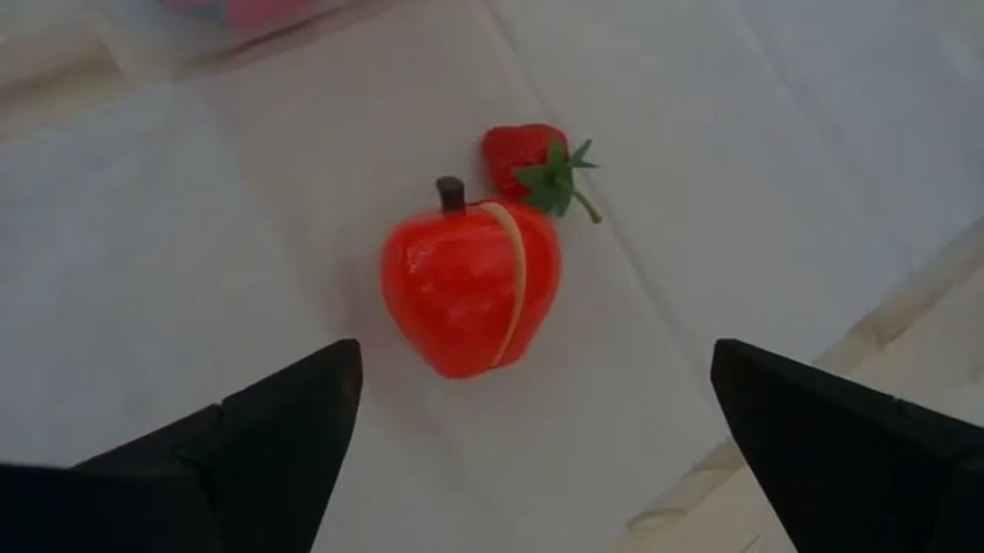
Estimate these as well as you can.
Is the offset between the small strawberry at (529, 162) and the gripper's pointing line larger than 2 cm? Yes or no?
Yes
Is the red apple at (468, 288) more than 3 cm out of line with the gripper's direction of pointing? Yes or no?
No
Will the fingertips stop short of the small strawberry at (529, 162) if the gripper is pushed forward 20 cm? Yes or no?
No
